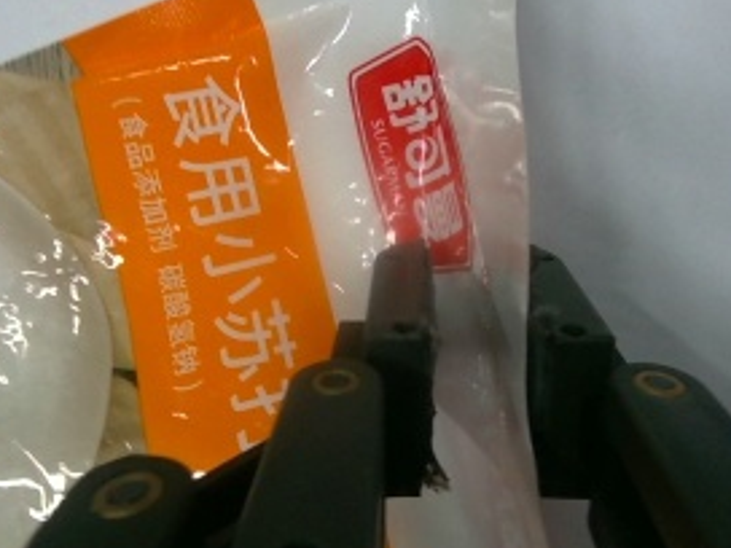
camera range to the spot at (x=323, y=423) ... 6 centimetres
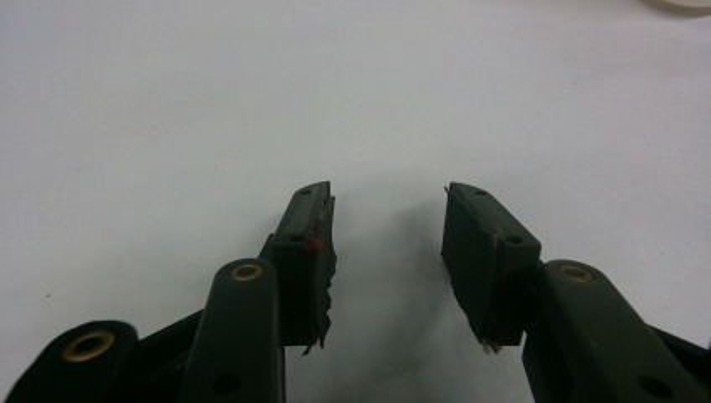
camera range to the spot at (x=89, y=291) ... 11 centimetres
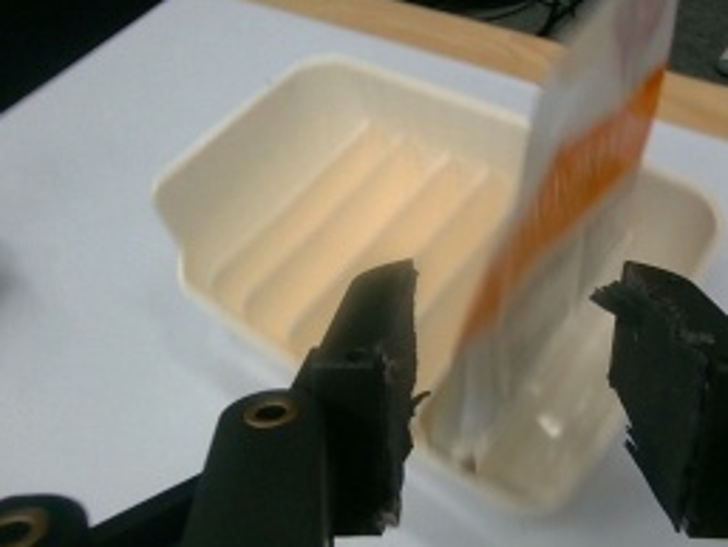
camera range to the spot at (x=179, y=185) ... 31 centimetres
